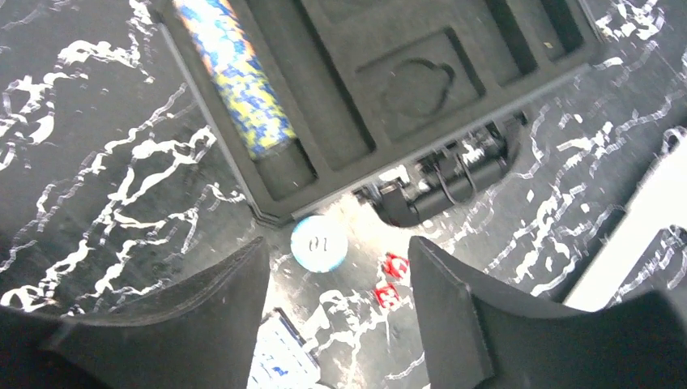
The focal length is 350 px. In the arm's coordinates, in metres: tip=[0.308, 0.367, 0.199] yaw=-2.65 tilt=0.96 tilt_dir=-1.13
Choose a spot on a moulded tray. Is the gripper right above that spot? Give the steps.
Moulded tray: at (394, 73)
Going straight down, the gripper lands at: (329, 237)
Offset right in the image ≈ 0.058 m
Offset up in the image ≈ 0.139 m
Image right, in the arm's axes = (cos(yaw), sin(yaw)) = (cos(-2.65), sin(-2.65)) = (-0.882, -0.472)
Image up, in the arm's axes = (-sin(yaw), cos(yaw)) = (0.472, -0.882)
Move = offset right × image right + offset up × image up = 0.058 × (-0.882, -0.472) + 0.139 × (0.472, -0.882) = (0.014, -0.150) m
Target = tip + move = (0.308, 0.367) + (0.014, -0.150) = (0.322, 0.217) m
Distance to move = √(0.014² + (-0.150)²) = 0.151 m
Lined up (within 0.02 m)? 0.151 ≥ 0.02, so no
